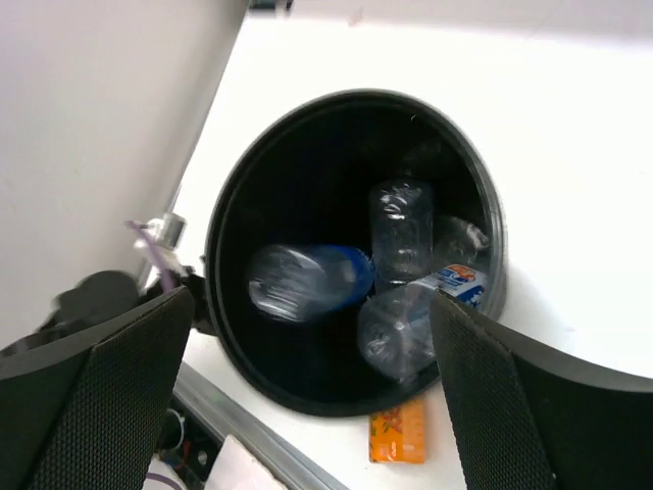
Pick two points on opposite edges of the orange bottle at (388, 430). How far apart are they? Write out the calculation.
True span ≈ 6.2 cm
Endpoints: (369, 430), (424, 430)
Apparent span = 424 − 369 = 55 px
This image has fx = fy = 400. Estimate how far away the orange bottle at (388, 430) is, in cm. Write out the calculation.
Distance from the camera = focal length × true span / apparent span = 400 × 6.2 / 55 = 45.1 cm
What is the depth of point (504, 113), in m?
0.50
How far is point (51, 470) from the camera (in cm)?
7.5
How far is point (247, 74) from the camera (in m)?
0.76
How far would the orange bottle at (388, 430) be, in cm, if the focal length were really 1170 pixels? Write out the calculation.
Distance from the camera = focal length × true span / apparent span = 1170 × 6.2 / 55 = 131.9 cm
